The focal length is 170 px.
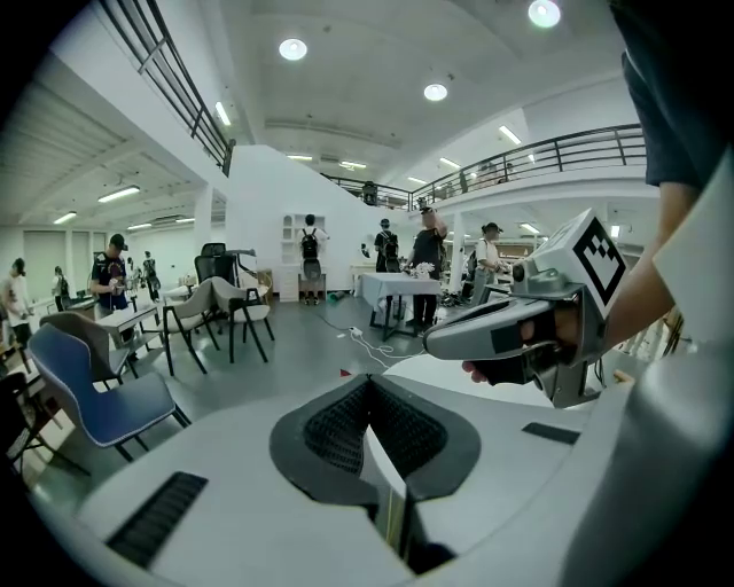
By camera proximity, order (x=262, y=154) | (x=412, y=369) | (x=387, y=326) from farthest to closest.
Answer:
(x=262, y=154), (x=387, y=326), (x=412, y=369)

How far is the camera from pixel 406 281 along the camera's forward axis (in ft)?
6.113

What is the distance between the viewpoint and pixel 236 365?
4.491ft

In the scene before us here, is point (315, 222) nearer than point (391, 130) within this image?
Yes

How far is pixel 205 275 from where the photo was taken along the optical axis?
170.2 centimetres

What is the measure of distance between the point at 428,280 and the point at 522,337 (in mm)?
1988

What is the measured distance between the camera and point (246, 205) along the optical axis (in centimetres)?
332.5

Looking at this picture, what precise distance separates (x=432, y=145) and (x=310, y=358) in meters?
8.497

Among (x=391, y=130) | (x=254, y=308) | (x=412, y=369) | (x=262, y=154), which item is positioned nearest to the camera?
(x=412, y=369)

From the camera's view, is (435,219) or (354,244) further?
(354,244)

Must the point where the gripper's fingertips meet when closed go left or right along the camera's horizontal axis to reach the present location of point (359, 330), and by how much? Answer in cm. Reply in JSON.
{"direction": "left", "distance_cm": 11.0}

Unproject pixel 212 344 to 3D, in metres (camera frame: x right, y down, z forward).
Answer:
(-1.838, 0.657, 1.617)

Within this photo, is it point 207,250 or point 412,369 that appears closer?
point 412,369

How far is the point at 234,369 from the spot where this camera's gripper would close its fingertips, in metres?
1.845

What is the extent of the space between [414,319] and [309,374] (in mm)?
1551

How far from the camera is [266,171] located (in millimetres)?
3335

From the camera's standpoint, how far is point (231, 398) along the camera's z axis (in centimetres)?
97.8

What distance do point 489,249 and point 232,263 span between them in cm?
384.0

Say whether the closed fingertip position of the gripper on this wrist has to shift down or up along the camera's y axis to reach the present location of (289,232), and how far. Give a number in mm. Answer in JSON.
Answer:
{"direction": "up", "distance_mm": 1394}

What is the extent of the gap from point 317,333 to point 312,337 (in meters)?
0.144

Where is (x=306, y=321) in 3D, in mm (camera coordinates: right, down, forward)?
(-942, 502, 2616)

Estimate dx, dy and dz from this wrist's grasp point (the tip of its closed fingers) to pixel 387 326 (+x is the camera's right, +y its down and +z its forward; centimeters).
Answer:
(24.1, 39.7, 198.9)

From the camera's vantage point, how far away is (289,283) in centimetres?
361.2

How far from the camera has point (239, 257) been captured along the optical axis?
249.5 cm

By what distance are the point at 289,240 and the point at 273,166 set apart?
1.916 meters

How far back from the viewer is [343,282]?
4613 millimetres

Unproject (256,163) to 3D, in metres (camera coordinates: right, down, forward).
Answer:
(-2.656, -3.044, 3.203)
